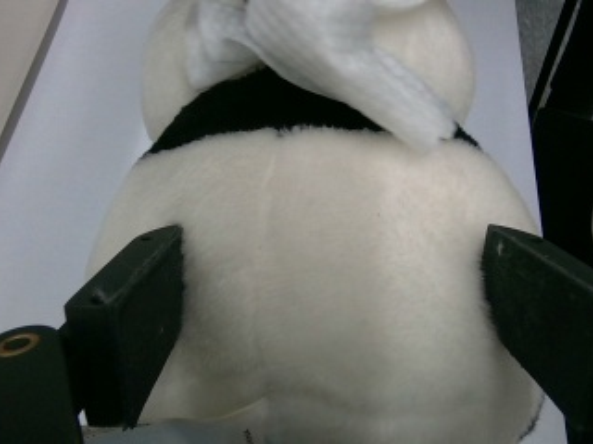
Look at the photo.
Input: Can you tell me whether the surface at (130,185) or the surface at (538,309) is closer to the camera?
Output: Pretty sure it's the surface at (538,309).
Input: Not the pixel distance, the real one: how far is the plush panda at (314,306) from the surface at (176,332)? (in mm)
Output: roughly 31 millimetres
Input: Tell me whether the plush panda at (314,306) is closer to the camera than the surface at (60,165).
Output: yes
